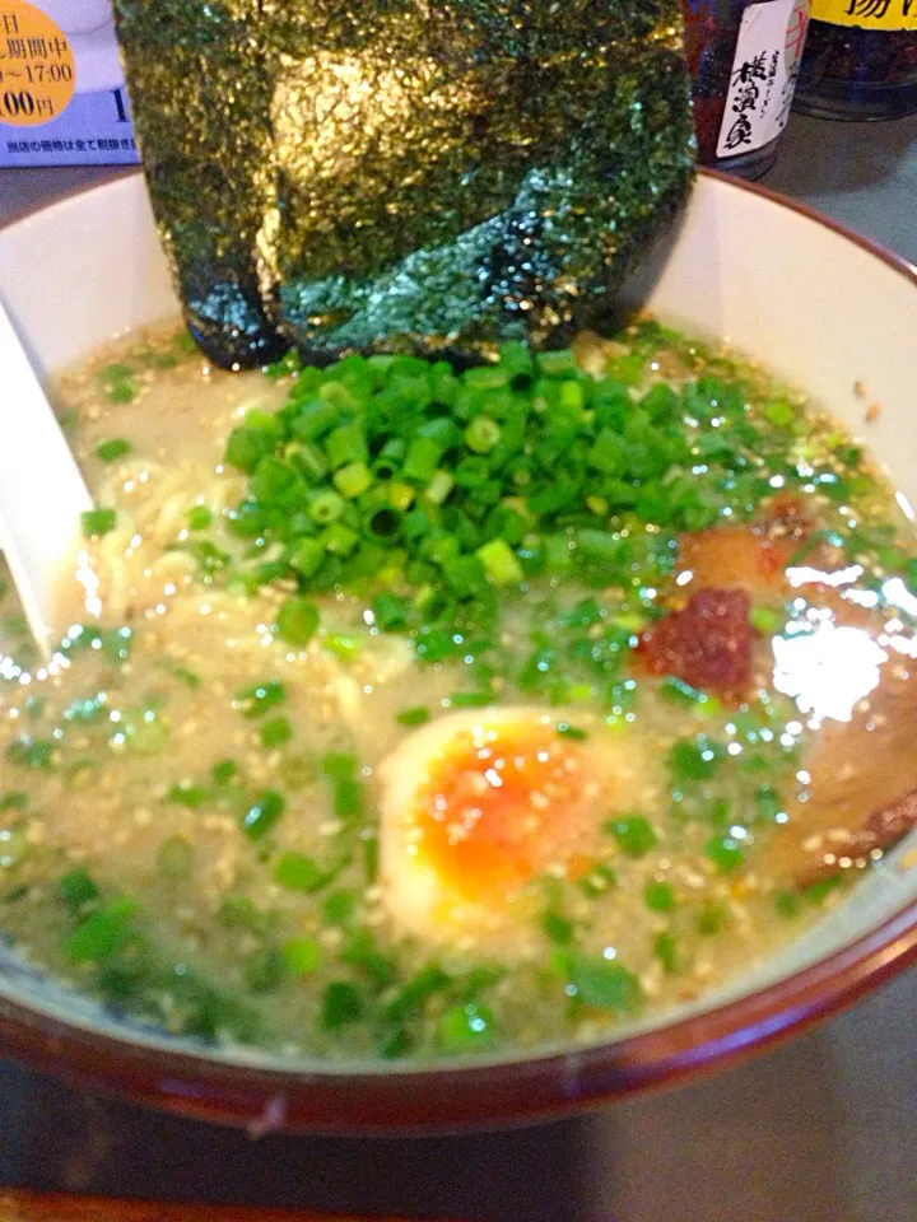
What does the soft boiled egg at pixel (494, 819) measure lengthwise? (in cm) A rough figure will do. about 5 cm
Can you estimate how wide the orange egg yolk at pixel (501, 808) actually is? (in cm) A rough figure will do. about 3 cm
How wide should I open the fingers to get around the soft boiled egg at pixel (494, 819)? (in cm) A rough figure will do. about 3 cm
